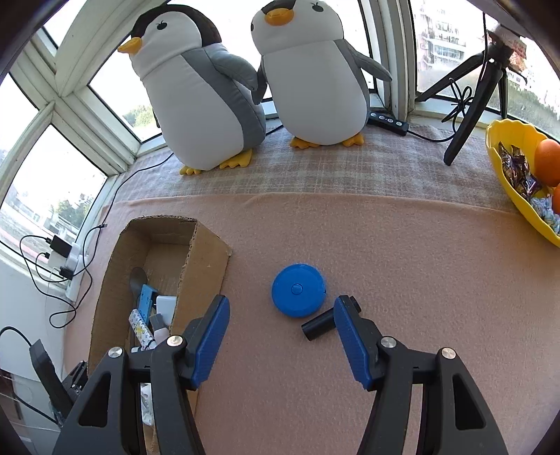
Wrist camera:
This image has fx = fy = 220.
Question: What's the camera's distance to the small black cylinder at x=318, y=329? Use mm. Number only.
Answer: 170

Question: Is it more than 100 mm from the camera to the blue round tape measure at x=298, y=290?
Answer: Yes

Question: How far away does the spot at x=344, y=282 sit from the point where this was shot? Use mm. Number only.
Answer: 192

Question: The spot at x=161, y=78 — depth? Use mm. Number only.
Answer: 192

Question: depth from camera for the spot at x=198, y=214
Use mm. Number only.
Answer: 297

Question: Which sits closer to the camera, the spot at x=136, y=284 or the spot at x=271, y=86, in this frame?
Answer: spot at x=271, y=86

